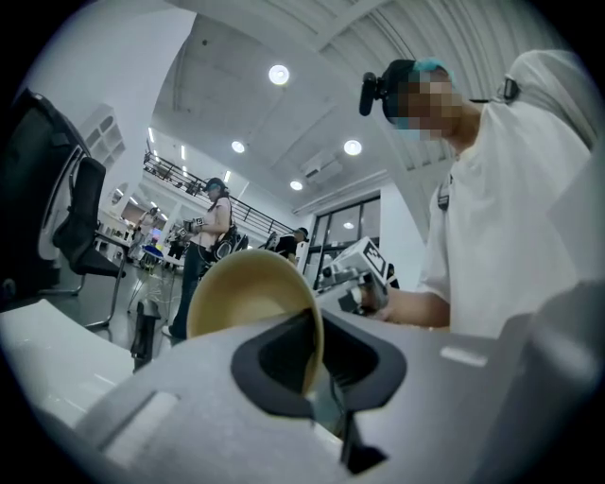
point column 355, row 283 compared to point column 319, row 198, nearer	point column 355, row 283
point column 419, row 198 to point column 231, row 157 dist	7.10 meters
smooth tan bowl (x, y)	column 248, row 298
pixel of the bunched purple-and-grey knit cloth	not in this picture
